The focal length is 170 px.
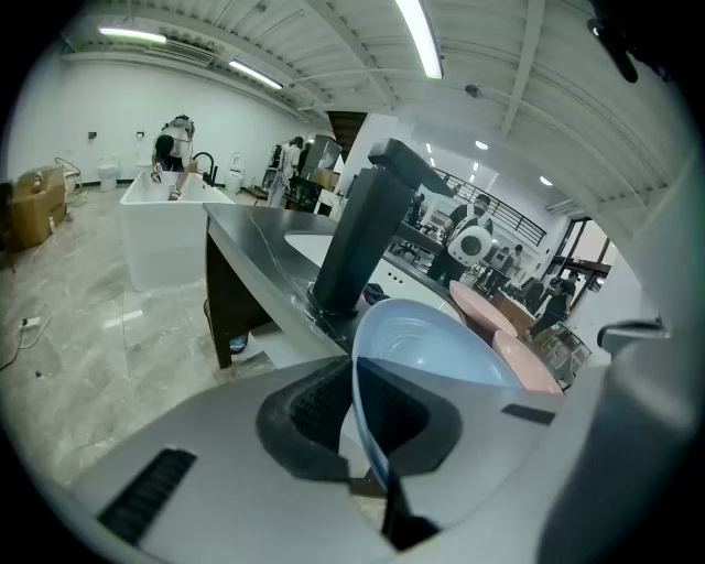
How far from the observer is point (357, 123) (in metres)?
2.94

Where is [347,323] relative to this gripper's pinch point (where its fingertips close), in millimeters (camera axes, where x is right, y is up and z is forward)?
(-12, 3, 68)

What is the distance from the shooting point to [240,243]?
0.22 metres

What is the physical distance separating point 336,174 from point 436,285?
11.356 feet

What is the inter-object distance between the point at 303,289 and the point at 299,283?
0.01m

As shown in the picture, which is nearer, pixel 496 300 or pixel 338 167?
pixel 496 300

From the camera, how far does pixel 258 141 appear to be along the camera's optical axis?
3.17 m

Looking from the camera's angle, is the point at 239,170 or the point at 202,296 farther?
the point at 239,170

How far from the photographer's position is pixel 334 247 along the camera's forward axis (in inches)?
6.18

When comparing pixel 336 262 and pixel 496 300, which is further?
pixel 496 300

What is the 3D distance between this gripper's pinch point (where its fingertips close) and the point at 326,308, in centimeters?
7.4

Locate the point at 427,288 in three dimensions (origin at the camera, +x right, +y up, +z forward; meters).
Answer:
(0.230, -0.032, 0.469)

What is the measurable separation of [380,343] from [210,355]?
3.109 feet

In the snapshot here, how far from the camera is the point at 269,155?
143.30 inches

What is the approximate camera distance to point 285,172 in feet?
8.53

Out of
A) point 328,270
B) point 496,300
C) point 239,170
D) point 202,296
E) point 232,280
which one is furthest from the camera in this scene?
point 239,170

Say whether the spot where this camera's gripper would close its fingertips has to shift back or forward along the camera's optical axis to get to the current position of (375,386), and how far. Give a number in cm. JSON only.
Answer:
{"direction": "back", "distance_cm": 2.3}

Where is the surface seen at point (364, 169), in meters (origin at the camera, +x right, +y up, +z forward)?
(0.011, 0.095, 0.130)

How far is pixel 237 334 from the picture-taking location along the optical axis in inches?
23.16

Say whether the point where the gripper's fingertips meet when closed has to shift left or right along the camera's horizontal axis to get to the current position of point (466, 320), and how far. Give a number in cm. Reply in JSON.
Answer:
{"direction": "right", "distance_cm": 27.3}

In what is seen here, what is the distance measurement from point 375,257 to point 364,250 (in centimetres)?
1.6

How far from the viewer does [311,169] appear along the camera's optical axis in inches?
129.76

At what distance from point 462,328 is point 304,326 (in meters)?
0.19

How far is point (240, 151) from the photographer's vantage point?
118.67 inches

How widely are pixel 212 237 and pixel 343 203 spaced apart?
2544mm

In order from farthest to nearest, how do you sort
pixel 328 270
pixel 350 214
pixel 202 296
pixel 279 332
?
pixel 202 296
pixel 279 332
pixel 328 270
pixel 350 214

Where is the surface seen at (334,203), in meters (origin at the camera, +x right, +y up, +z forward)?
(-0.272, 1.205, 2.553)
